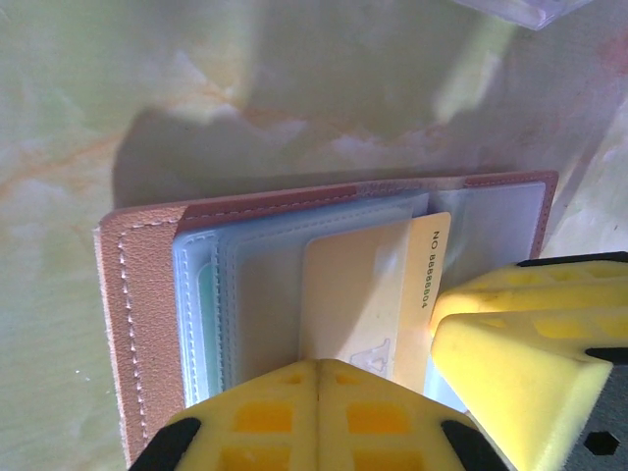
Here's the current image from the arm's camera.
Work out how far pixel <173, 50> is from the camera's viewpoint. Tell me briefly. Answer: Measured from the camera, pixel <173, 50> is 66 mm away.
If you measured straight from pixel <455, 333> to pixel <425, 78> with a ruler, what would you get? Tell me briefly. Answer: The direct distance between pixel <455, 333> and pixel <425, 78> works out to 69 mm.
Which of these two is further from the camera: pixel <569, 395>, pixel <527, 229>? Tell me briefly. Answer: Of pixel <569, 395> and pixel <527, 229>, the more distant from the viewpoint is pixel <527, 229>.
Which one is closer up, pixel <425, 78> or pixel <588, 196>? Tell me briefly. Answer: For pixel <425, 78> versus pixel <588, 196>, closer to the camera is pixel <425, 78>.
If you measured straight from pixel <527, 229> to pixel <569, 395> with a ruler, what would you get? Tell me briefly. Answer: Pixel <527, 229> and pixel <569, 395> are 94 mm apart.
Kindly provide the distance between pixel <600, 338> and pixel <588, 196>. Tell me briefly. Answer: A string stretched from pixel <600, 338> to pixel <588, 196> would measure 146 mm.
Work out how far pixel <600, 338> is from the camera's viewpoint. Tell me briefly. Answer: Pixel <600, 338> sits 85 mm from the camera.
